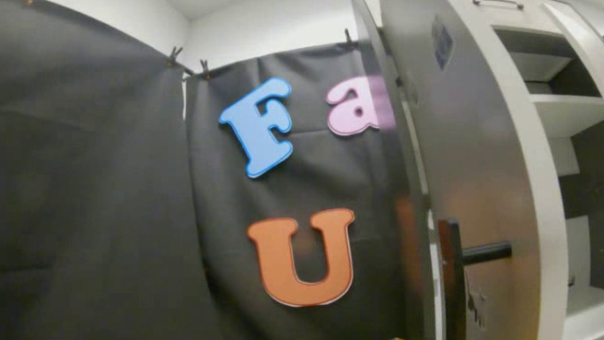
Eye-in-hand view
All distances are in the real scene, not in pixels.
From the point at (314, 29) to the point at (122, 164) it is 121.7 centimeters.
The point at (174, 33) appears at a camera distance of 154.2 centimeters.
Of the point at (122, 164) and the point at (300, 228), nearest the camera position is the point at (122, 164).
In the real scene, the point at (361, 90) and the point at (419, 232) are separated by 75.6 centimeters, point to point.
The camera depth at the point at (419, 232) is 32.6 centimeters.
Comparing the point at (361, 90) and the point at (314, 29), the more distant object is the point at (314, 29).
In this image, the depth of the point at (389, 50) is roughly 39.6 centimeters.
